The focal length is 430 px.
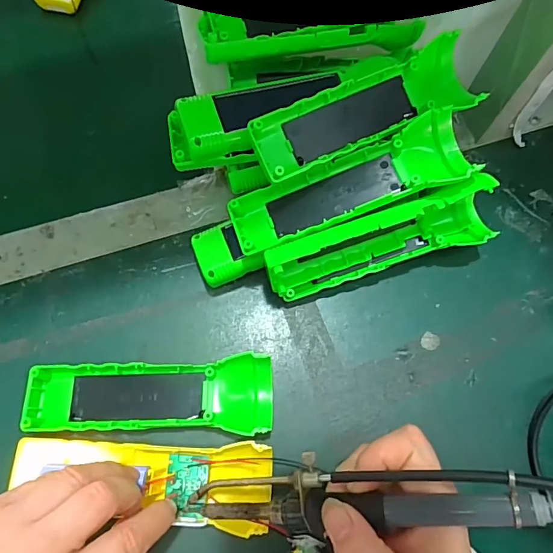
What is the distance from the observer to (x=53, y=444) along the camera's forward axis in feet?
0.91

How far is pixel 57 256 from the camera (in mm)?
336

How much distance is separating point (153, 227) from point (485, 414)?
0.29 metres

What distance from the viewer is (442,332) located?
1.068 ft

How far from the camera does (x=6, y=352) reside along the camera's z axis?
1.022 feet

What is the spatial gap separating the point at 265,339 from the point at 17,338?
0.595ft

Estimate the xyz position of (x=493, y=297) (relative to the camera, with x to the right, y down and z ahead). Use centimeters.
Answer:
(16.9, 1.6, 33.6)

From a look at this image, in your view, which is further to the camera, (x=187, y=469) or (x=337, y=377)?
(x=337, y=377)

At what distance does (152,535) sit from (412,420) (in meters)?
0.18

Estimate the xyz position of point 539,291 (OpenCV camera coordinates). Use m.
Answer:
(0.205, 0.012, 0.337)

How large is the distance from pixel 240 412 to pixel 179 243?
0.455 ft

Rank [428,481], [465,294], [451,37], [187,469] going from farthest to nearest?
1. [465,294]
2. [451,37]
3. [187,469]
4. [428,481]

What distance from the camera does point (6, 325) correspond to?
1.042 ft

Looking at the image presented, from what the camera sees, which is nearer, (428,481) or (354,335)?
(428,481)

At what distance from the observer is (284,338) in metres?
0.32

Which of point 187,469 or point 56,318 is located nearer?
point 187,469

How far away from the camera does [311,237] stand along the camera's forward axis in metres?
0.29

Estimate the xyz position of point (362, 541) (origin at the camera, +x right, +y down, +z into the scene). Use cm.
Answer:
(4.0, 12.4, 20.3)

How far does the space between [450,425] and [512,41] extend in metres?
0.28

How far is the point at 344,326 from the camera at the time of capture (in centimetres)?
32.6

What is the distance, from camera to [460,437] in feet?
1.00

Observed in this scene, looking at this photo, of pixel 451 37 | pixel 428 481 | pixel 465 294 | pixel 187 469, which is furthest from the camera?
pixel 465 294
